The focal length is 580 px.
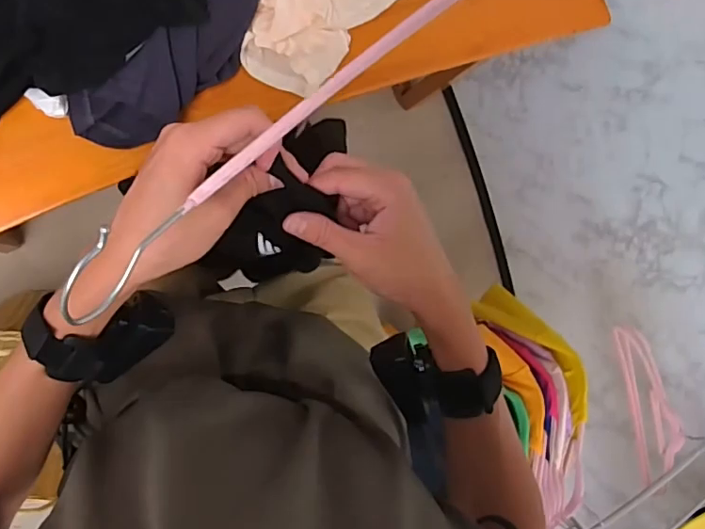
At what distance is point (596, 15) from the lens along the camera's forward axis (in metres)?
0.82

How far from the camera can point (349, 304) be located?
2.132 ft

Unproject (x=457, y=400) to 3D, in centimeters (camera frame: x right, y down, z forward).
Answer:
(7.5, 9.2, 38.9)

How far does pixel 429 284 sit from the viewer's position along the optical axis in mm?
366

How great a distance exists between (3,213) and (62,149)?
98 mm

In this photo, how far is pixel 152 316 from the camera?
1.170ft

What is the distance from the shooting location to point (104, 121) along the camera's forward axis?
0.57 meters

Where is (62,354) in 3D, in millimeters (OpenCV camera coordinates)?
(-168, 54, 307)

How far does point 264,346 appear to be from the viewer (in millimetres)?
445

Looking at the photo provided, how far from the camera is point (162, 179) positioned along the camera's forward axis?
0.959 feet

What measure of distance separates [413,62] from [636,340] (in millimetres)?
616

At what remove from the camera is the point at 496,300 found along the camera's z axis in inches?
44.04

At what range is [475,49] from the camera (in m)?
0.76

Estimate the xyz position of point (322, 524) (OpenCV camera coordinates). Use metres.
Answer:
(-0.009, 0.120, 0.252)
